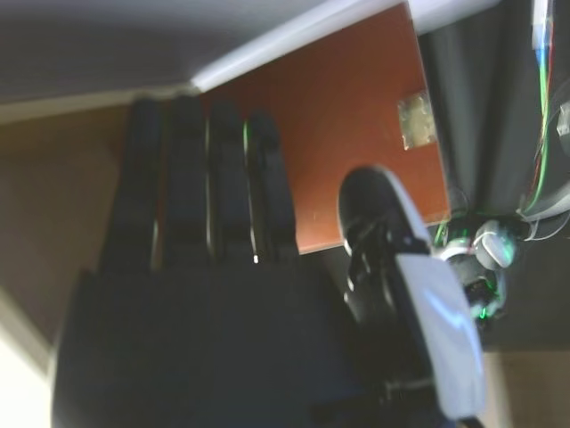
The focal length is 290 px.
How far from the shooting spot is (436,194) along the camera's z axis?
0.319 m

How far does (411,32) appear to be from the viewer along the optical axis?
0.955 feet
